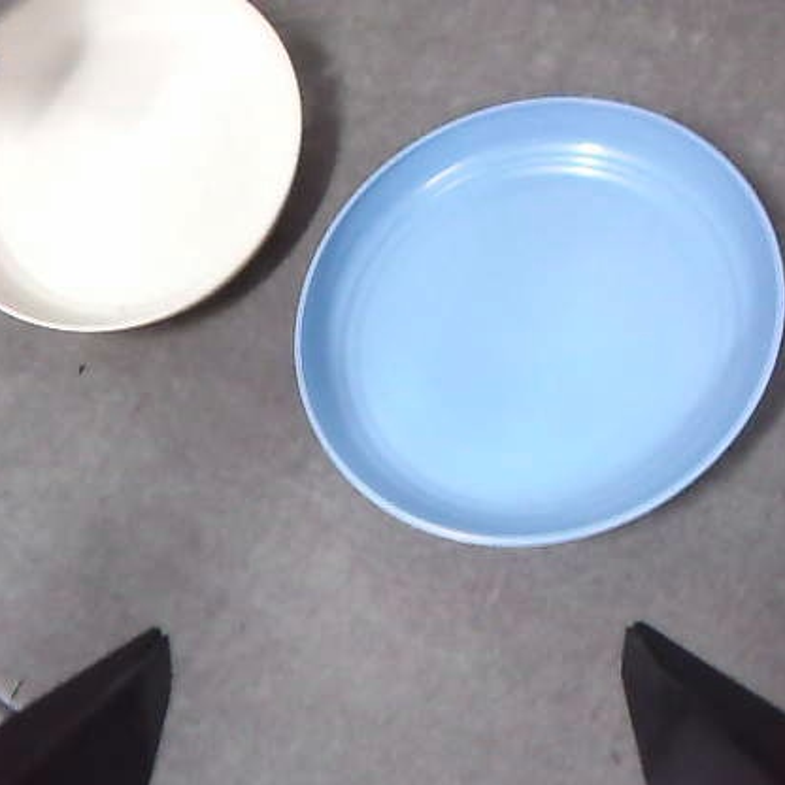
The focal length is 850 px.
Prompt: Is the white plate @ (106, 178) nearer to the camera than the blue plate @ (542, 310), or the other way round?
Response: The blue plate.

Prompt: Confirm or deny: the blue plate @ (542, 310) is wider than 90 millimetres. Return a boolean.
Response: True

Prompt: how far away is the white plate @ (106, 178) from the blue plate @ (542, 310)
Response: 26.1 centimetres.

